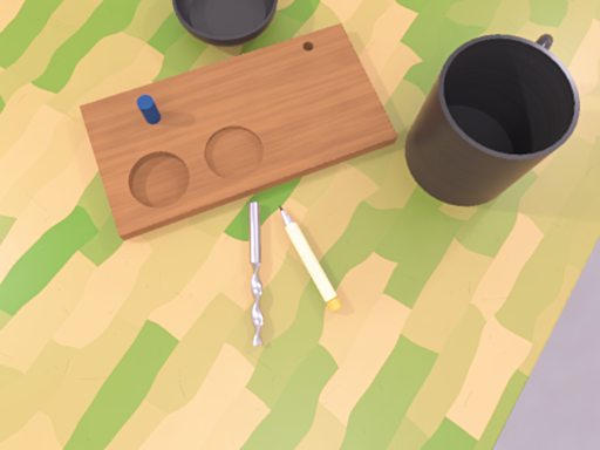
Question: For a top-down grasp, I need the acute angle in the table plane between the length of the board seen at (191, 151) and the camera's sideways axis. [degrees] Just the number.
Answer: 22

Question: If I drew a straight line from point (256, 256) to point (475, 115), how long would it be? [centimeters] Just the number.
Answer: 20.5

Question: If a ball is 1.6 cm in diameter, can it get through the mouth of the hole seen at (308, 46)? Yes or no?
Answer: no

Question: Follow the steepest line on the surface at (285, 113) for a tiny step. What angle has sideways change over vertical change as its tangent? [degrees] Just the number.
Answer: 90

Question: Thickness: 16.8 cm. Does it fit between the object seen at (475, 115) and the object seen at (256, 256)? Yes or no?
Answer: no

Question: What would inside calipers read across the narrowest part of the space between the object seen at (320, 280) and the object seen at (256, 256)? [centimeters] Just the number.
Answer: 1.4

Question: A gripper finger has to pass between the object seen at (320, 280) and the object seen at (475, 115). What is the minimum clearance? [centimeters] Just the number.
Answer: 9.7

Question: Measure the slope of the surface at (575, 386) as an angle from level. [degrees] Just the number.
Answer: 90

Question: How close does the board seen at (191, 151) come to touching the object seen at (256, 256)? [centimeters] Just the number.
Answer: 0.7

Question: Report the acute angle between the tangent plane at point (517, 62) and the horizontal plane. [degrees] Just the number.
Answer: 90

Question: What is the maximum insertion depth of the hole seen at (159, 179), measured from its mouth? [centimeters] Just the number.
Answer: 0.9

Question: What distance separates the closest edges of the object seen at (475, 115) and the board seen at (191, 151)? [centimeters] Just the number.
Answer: 0.8

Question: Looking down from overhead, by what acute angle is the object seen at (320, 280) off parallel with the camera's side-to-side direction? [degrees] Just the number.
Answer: 62

